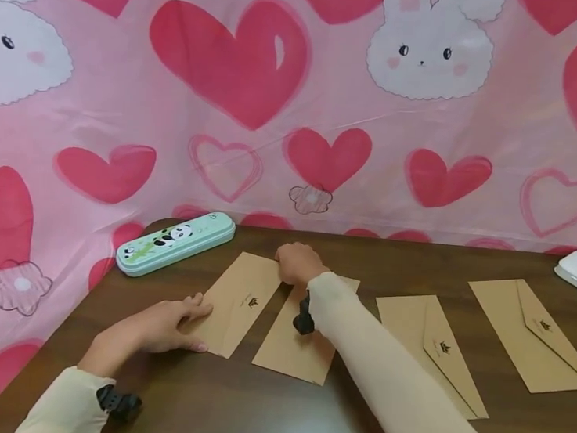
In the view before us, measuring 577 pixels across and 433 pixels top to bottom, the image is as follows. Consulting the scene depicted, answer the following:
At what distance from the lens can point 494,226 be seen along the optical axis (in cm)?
67.4

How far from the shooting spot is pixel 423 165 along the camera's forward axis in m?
0.615

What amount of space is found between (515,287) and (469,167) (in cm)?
26.0

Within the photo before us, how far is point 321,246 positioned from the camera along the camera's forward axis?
0.743 meters

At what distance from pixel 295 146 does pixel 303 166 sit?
0.048 metres

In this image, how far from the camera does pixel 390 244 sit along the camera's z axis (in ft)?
2.441

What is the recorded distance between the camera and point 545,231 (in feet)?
2.141

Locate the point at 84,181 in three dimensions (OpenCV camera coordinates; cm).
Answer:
(-34.4, -6.8, 65.8)

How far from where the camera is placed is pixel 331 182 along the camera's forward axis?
68.6cm

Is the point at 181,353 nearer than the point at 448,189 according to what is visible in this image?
Yes

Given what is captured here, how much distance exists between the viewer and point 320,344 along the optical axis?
552 millimetres

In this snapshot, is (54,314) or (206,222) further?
(206,222)

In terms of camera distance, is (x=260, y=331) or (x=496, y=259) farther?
(x=496, y=259)

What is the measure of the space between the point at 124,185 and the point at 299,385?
0.486 m

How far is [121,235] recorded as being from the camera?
78.7 centimetres

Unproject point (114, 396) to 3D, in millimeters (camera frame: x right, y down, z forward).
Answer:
(-195, 227, 445)

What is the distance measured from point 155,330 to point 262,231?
35.8cm

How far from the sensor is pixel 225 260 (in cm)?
73.0

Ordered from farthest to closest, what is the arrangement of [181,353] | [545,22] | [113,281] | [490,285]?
[113,281] > [490,285] > [181,353] > [545,22]

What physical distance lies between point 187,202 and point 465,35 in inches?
24.17

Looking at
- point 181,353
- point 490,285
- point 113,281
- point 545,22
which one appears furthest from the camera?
point 113,281

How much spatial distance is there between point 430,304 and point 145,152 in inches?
22.79

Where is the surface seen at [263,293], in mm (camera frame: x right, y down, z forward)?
(-42, 149, 651)
